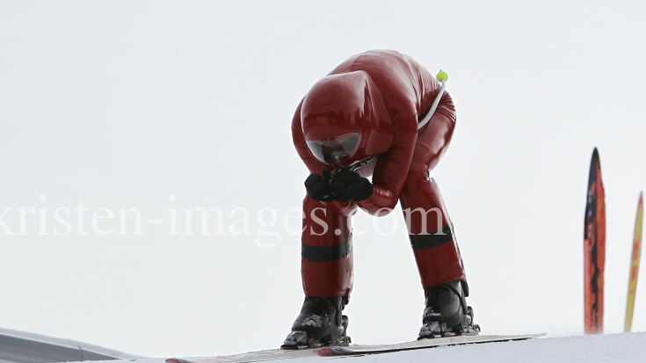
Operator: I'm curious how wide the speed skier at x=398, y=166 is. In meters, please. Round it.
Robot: Around 0.5 m
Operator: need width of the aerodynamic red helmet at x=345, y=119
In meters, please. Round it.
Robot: Around 0.3 m
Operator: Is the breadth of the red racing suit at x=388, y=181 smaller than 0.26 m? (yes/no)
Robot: No
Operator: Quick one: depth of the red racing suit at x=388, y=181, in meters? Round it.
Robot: Around 3.9 m
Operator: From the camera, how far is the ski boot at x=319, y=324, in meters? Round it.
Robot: Around 4.2 m
